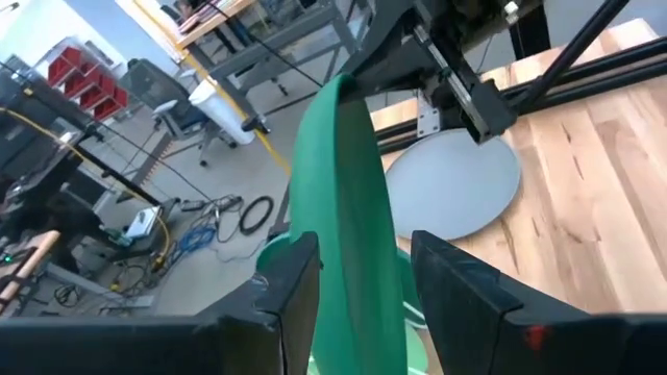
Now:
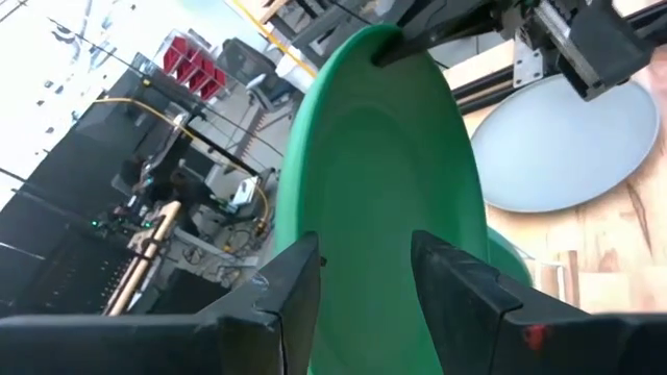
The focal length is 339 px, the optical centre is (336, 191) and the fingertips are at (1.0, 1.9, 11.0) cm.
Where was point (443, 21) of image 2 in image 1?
[386, 77]
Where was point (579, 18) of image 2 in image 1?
[475, 89]
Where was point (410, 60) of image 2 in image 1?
[350, 106]
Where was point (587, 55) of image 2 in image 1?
[481, 113]
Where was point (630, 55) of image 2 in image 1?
[505, 116]
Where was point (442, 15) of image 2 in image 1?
[385, 72]
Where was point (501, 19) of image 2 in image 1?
[426, 82]
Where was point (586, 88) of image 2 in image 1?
[479, 136]
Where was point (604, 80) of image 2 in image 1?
[492, 131]
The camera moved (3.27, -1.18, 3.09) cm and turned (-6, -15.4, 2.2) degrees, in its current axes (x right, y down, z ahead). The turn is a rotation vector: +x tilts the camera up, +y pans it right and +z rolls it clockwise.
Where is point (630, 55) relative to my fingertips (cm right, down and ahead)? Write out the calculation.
Match in image 1: (505, 116)
Lens distortion: small, but there's too little parallax to triangulate reliably
Estimated depth: about 13.7 cm
Right of the camera: about 12.0 cm
Down from the camera: about -5.6 cm
From the fingertips = (right, down, depth) - fingertips = (12.0, -5.6, 13.7) - (1.0, 1.9, 11.0) = (11.0, -7.5, 2.7) cm
Between the fingers? no
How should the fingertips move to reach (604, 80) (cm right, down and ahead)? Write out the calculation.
Match in image 1: (492, 131)
Lens distortion: small, but there's too little parallax to triangulate reliably
Estimated depth: about 14.4 cm
Right of the camera: about 11.6 cm
Down from the camera: about -4.8 cm
From the fingertips = (right, down, depth) - fingertips = (11.6, -4.8, 14.4) - (1.0, 1.9, 11.0) = (10.6, -6.7, 3.4) cm
Between the fingers? no
